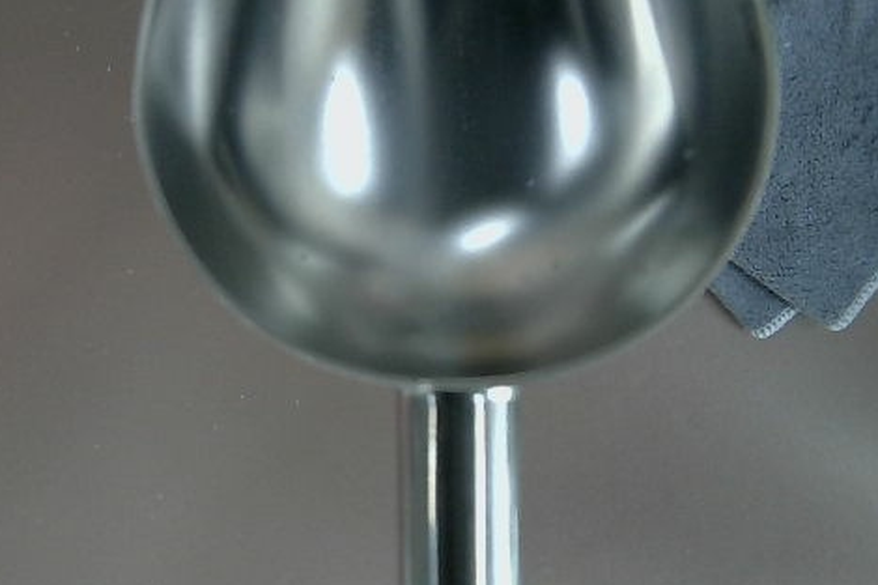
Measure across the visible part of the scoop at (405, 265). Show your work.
Real size ≈ 8.8 cm
Edge pixels: (202, 265), (718, 265)
Size in the image = 718 - 202 = 516 px
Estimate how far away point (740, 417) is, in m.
0.37
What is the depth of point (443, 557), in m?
0.11
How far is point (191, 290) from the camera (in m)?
0.35
